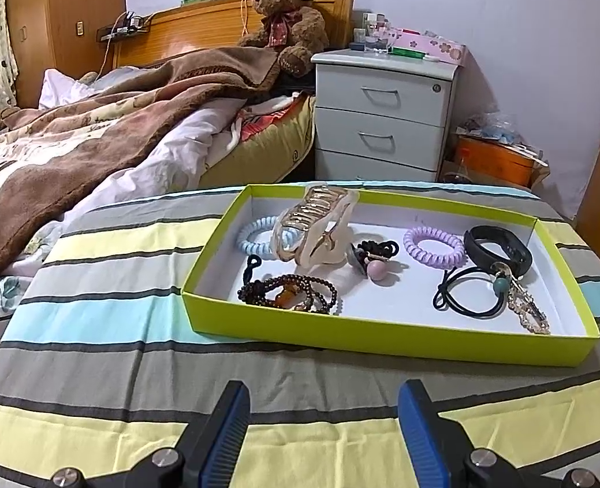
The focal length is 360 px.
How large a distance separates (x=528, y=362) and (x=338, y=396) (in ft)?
0.419

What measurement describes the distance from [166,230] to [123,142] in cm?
56.9

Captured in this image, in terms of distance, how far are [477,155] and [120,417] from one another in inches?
48.31

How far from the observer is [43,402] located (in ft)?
0.569

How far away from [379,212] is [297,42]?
3.198ft

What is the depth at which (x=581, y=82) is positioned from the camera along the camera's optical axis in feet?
3.023

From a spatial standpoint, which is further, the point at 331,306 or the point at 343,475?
the point at 331,306

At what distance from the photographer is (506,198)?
1.252ft

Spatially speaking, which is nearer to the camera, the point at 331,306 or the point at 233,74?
the point at 331,306

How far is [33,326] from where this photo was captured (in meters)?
0.228

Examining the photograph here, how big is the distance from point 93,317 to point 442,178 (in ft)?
3.461

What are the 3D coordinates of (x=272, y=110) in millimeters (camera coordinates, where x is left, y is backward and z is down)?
(85, -999, -396)

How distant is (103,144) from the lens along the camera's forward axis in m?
0.779

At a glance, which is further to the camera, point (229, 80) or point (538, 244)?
point (229, 80)

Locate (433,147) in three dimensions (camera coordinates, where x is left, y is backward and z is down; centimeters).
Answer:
(-37.5, -94.1, -28.6)

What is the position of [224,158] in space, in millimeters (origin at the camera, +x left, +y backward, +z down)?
(177, -811, -205)

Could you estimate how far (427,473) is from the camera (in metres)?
0.073

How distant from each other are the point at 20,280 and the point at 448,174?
1126mm

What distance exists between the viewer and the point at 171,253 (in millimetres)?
295

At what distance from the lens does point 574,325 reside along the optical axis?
198 mm

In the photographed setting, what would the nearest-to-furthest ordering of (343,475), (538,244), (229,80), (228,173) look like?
1. (343,475)
2. (538,244)
3. (228,173)
4. (229,80)

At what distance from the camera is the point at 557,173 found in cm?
115.2

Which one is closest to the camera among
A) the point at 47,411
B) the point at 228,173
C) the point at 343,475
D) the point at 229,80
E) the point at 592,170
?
the point at 343,475
